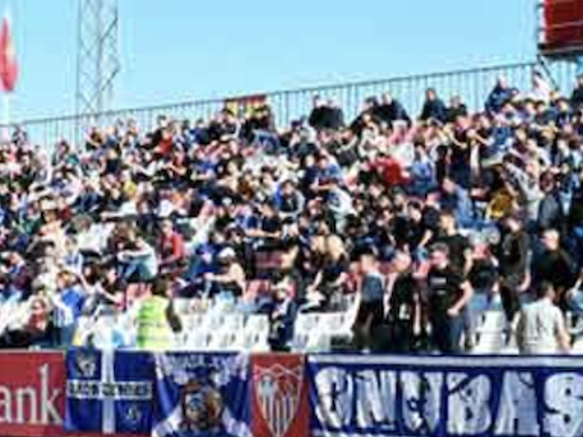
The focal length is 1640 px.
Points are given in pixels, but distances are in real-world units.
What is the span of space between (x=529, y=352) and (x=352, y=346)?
9.63 feet

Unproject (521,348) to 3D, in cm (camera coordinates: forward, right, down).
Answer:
(1751, 242, 137)

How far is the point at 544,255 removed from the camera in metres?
18.7

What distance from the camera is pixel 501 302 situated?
64.6ft

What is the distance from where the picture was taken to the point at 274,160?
29.2m

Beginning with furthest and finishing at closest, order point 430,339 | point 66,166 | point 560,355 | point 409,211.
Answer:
point 66,166, point 409,211, point 430,339, point 560,355

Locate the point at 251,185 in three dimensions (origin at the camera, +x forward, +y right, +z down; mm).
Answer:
(26885, -660, -535)

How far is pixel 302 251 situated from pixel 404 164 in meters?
3.18

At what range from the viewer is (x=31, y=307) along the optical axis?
25.2m

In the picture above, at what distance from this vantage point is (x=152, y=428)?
781 inches

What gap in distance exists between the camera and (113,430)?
2026cm

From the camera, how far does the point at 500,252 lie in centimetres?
1951

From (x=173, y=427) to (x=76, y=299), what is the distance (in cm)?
645

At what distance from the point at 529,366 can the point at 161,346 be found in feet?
20.6

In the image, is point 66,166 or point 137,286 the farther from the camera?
point 66,166

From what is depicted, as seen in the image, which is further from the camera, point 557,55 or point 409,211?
point 557,55

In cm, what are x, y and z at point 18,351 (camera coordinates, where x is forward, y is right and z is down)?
(2181, -363, 177)

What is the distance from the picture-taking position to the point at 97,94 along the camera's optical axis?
40.1 m

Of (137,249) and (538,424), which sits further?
(137,249)

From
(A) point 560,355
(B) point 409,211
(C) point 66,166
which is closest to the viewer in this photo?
(A) point 560,355

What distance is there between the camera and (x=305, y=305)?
22.1 metres

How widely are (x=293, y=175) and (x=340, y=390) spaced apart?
9717 mm

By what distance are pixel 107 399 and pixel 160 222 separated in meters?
7.87
